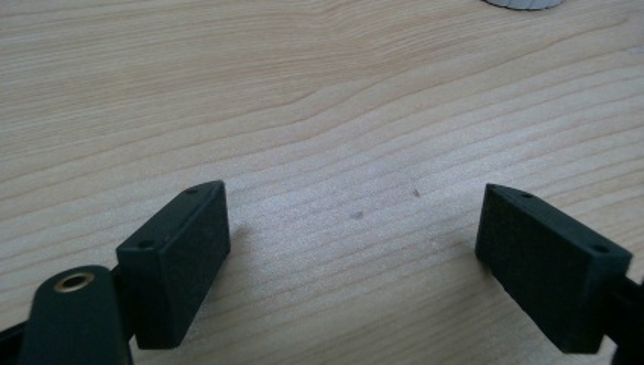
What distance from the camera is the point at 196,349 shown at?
0.247ft

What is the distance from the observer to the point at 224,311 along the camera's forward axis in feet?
0.308

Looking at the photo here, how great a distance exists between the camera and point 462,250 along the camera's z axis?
105 millimetres

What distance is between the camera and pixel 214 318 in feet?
0.304
